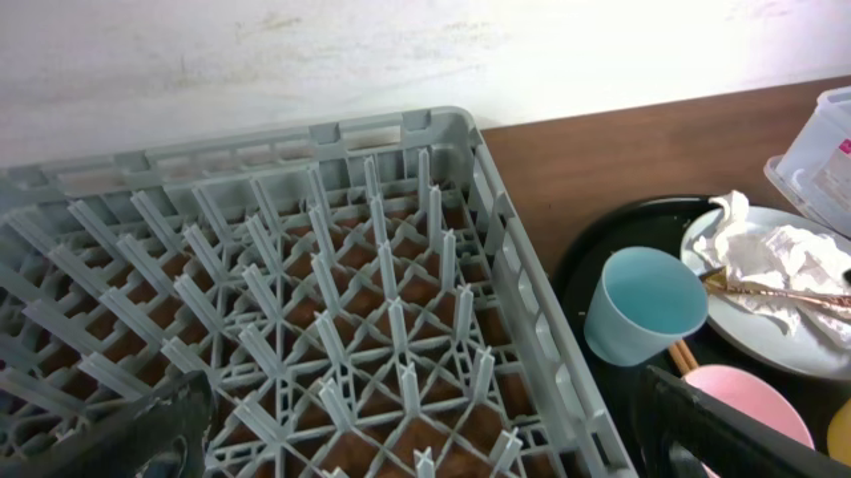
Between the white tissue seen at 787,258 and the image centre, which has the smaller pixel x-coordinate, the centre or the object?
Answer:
The centre.
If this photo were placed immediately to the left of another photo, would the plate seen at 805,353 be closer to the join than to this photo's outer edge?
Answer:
Yes.
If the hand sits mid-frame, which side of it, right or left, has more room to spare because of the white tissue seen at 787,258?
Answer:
Left.
